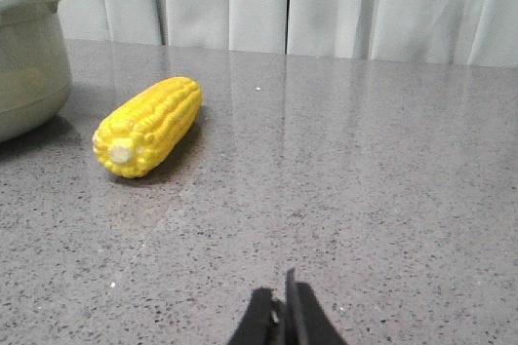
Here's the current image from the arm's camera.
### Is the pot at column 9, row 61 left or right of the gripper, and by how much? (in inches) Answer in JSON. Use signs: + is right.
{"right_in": -7.8}

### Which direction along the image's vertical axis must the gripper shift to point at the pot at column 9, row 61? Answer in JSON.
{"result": "up"}

